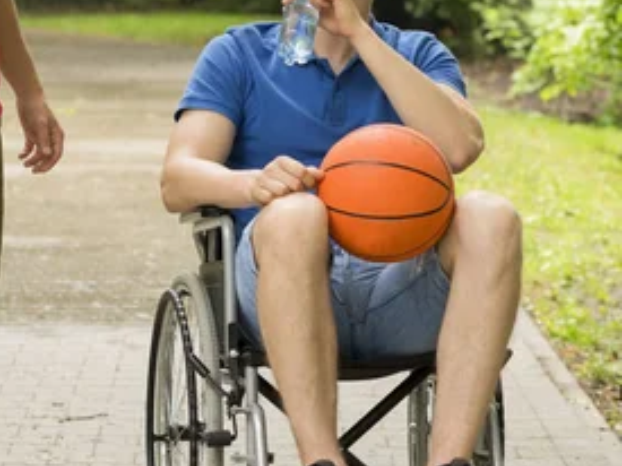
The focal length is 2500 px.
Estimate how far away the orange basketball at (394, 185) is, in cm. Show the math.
Opposite edges: (386, 124), (386, 263)
Physical size: about 26.9 cm
Apparent size = 263 - 124 = 139 px
Depth = focal length * physical size / apparent size = 2500 * 26.9 / 139 = 483.8 cm
